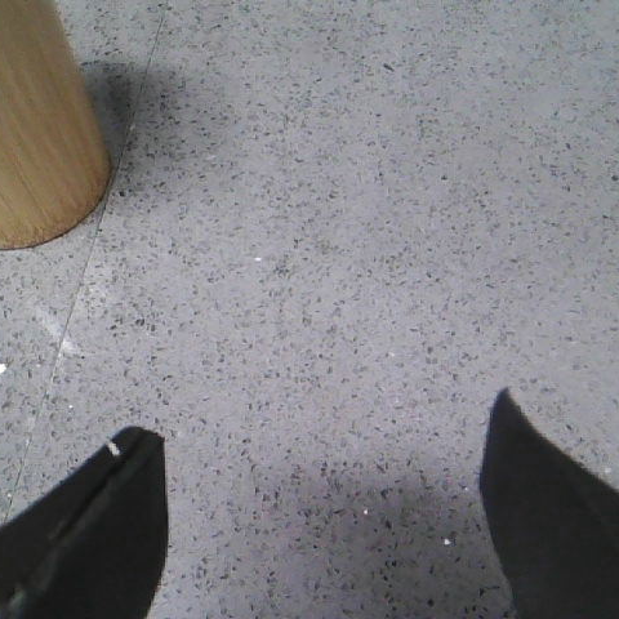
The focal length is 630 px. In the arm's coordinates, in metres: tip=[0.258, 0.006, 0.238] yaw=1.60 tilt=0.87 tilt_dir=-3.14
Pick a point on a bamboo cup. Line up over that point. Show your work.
Bamboo cup: pixel (4, 157)
Going straight down, the gripper lands at: (314, 557)
Error right in the image ~ -0.110 m
Error up in the image ~ 0.128 m
Image right, in the arm's axes = (cos(yaw), sin(yaw)) = (cos(1.60), sin(1.60)) = (-0.029, 1.000)
Image up, in the arm's axes = (-sin(yaw), cos(yaw)) = (-1.000, -0.029)
Move = error right * image right + error up * image up = -0.110 * (-0.029, 1.000) + 0.128 * (-1.000, -0.029) = (-0.125, -0.114) m
New position = tip + move = (0.258, 0.006) + (-0.125, -0.114) = (0.133, -0.108) m
Distance to move = sqrt((-0.125)**2 + (-0.114)**2) = 0.169 m
Lined up before the move (within 0.02 m)? 0.169 >= 0.02, so no
